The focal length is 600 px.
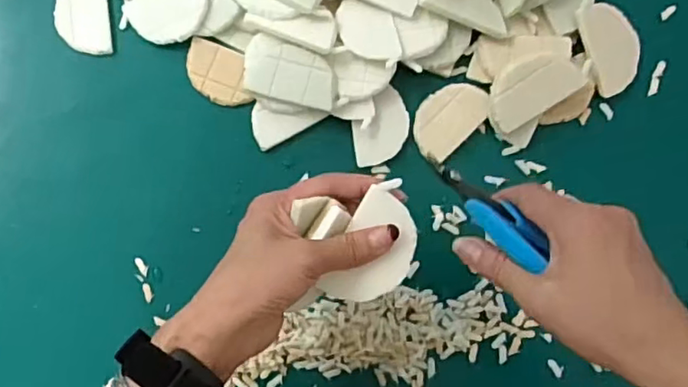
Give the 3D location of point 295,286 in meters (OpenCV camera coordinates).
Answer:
(-0.027, 0.051, 0.323)

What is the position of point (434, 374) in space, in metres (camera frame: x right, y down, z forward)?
(0.067, 0.135, 0.452)

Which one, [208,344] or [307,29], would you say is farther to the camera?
[307,29]

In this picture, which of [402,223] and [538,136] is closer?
[402,223]

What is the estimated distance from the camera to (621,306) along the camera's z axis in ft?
0.95

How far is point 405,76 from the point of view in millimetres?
477

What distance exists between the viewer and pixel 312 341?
0.44m

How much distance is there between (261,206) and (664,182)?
0.33 m

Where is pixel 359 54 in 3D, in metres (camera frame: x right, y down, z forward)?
(0.011, -0.104, 0.455)

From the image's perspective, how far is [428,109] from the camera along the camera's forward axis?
474 millimetres

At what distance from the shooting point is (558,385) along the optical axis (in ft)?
1.50

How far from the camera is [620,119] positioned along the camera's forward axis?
0.49 metres

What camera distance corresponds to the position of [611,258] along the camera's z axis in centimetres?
30.7

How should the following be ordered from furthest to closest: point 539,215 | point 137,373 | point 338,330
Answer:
1. point 338,330
2. point 539,215
3. point 137,373

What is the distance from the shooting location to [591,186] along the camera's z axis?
49.1 cm

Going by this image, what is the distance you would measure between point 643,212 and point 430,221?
0.17 m

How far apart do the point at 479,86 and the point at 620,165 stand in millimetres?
127

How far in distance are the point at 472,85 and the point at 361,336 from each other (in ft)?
0.69

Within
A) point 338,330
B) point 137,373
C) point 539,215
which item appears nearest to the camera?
point 137,373

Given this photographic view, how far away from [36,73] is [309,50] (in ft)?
0.72

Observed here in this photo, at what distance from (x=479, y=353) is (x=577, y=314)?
170mm

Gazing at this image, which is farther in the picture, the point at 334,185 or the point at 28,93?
the point at 28,93

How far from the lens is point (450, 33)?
471 mm
